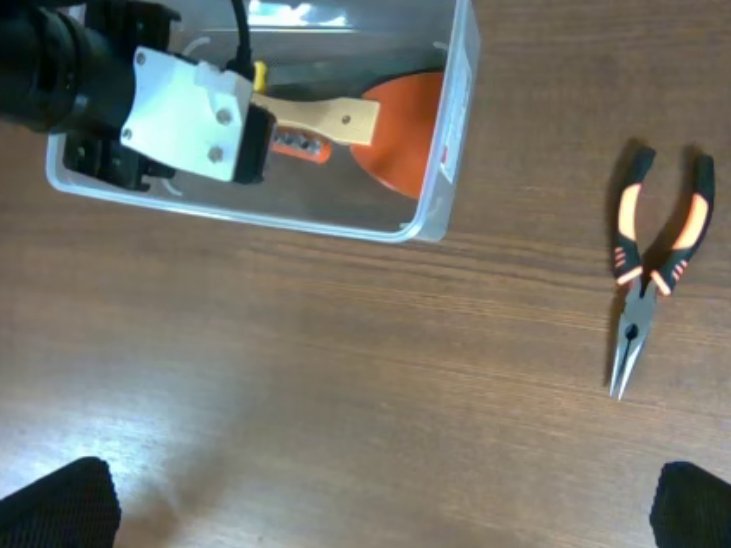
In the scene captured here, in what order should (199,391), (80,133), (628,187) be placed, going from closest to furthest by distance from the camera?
1. (80,133)
2. (628,187)
3. (199,391)

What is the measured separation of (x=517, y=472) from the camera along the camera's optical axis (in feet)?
1.29

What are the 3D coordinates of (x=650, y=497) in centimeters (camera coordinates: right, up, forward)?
(18.9, -14.8, 36.1)

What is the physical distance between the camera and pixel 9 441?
583mm

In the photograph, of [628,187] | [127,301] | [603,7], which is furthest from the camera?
[127,301]

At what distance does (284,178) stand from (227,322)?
134 mm

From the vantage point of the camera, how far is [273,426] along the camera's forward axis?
1.540ft

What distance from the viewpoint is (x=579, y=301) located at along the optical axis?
386 millimetres

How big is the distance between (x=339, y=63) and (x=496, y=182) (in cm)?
16.9

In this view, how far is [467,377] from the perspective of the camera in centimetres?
41.2

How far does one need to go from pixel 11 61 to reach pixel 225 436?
33.8 centimetres

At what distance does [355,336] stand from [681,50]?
0.31 m

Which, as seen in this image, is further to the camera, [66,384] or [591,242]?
[66,384]

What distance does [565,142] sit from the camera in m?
0.40

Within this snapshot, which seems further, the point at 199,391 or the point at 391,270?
the point at 199,391

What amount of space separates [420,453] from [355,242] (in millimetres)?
172

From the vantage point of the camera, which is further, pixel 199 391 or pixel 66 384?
pixel 66 384

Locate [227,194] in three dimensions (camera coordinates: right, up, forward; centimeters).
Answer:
(-12.2, 7.0, 50.3)

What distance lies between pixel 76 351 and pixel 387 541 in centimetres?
35.2

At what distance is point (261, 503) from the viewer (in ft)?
1.54

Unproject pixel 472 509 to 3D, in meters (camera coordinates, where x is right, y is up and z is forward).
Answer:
(0.079, -0.172, 0.403)

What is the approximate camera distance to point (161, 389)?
0.52 m

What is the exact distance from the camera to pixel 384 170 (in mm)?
433
